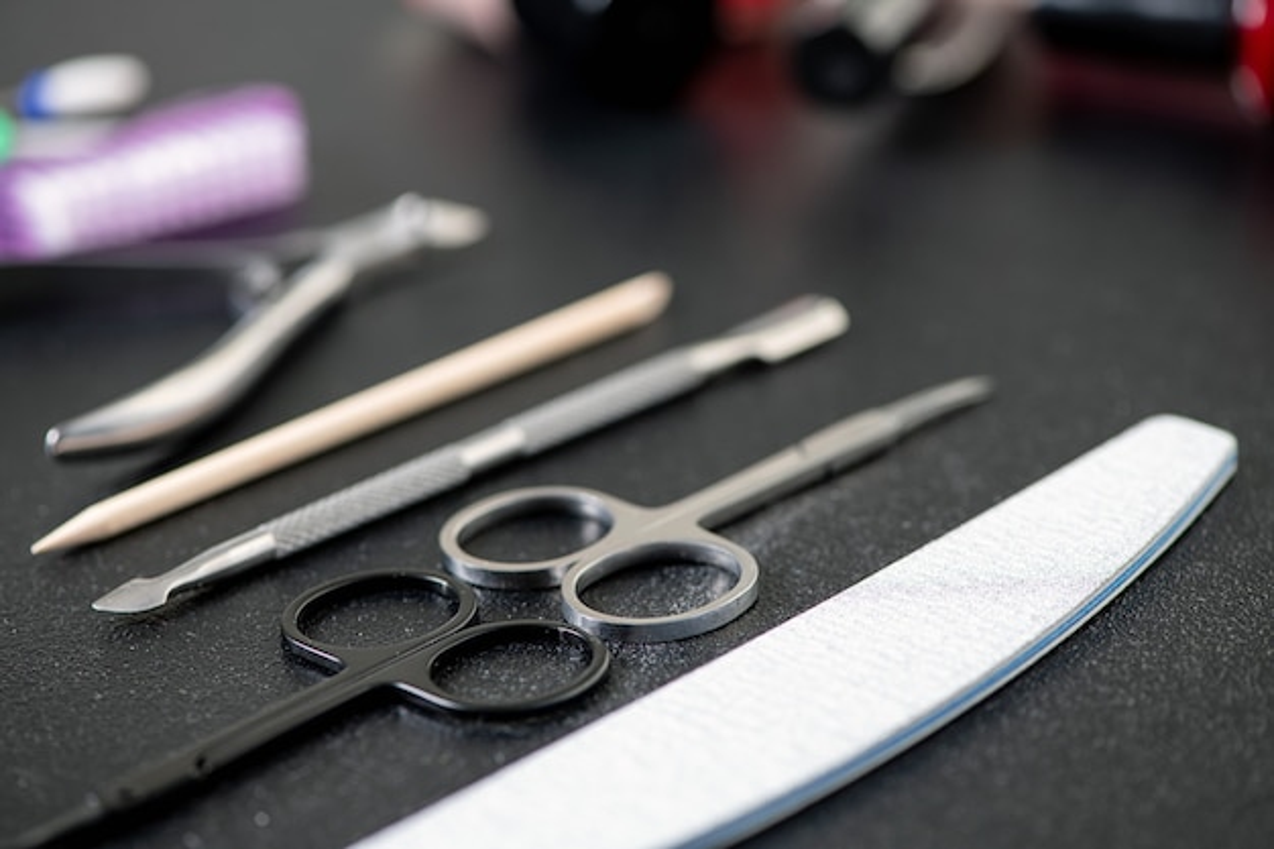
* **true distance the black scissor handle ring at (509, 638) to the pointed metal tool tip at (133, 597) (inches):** 2.0
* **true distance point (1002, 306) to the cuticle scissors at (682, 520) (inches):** 4.3
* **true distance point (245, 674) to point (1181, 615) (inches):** 4.8
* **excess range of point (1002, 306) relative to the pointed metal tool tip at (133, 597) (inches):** 4.2
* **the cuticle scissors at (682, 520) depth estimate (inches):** 14.2
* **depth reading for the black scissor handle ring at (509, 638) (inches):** 13.3
